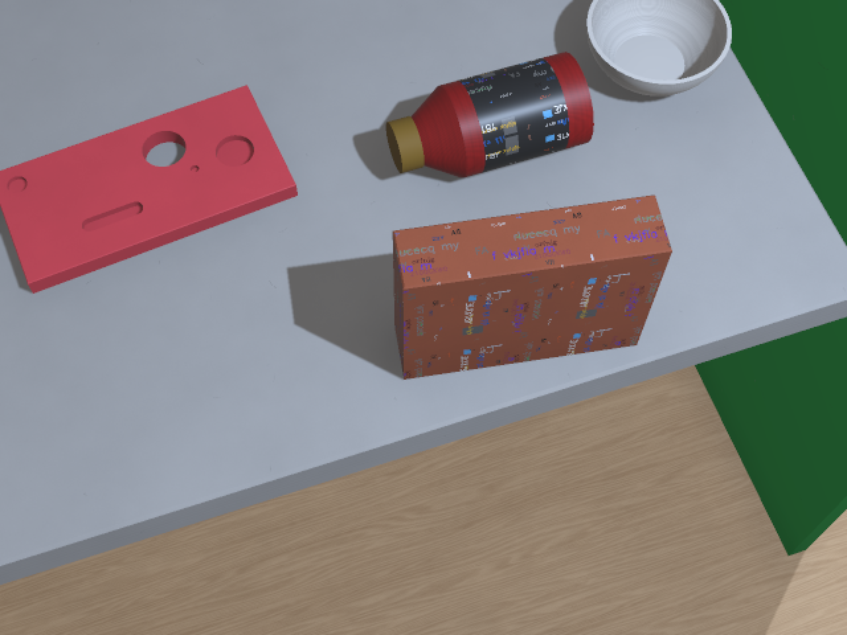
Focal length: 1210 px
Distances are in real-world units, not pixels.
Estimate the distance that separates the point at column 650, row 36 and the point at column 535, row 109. 13.1 cm
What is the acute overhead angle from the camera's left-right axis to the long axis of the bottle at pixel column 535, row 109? 19 deg
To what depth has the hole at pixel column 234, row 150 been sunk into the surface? 0.5 cm
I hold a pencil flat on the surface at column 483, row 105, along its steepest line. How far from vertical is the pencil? 76 deg
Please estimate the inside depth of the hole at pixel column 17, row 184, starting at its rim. 0.3 cm
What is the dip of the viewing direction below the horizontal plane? 62 deg
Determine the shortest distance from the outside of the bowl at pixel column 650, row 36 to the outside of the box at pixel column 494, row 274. 12.2 cm
